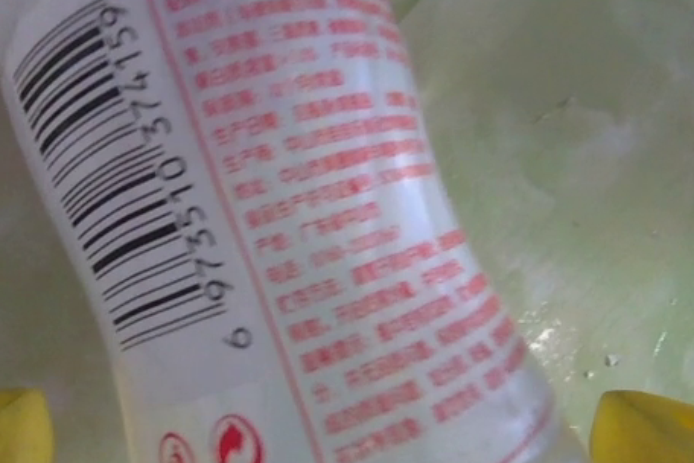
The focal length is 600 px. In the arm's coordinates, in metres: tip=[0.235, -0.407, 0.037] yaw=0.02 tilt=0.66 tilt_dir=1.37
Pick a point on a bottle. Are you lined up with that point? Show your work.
Bottle: at (294, 302)
Spot straight below the gripper: (302, 364)
Offset right in the picture ≈ -0.009 m
Offset up in the picture ≈ 0.014 m
Picture right, in the arm's axes = (cos(yaw), sin(yaw)) = (cos(0.02), sin(0.02)) = (1.000, 0.020)
Picture up, in the arm's axes = (-sin(yaw), cos(yaw)) = (-0.020, 1.000)
Move = offset right * picture right + offset up * picture up = -0.009 * (1.000, 0.020) + 0.014 * (-0.020, 1.000) = (-0.009, 0.014) m
Goal = tip + move = (0.235, -0.407) + (-0.009, 0.014) = (0.226, -0.393) m
Distance to move = sqrt((-0.009)^2 + 0.014^2) = 0.017 m
Lined up (within 0.02 m)? 0.017 < 0.02, so yes
